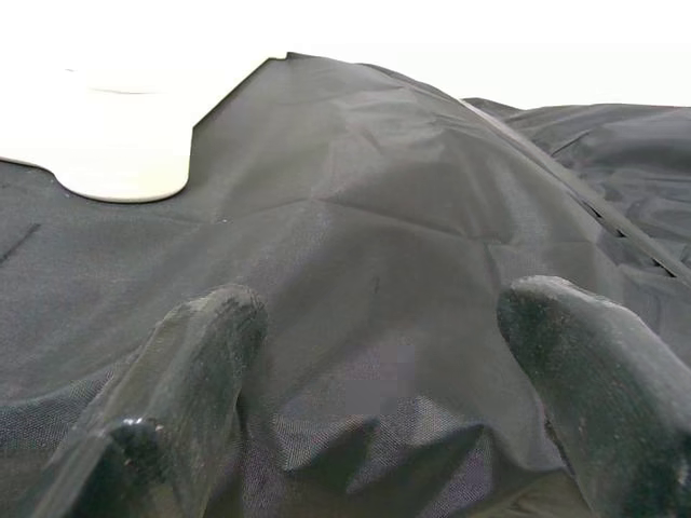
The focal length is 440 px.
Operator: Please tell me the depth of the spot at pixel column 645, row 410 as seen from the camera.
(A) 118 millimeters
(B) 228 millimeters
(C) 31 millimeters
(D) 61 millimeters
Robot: D
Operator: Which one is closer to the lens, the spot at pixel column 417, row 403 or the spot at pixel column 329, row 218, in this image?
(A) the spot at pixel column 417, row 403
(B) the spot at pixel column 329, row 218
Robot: A
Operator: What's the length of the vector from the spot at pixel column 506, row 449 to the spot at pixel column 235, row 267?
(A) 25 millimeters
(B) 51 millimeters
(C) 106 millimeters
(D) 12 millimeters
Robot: C
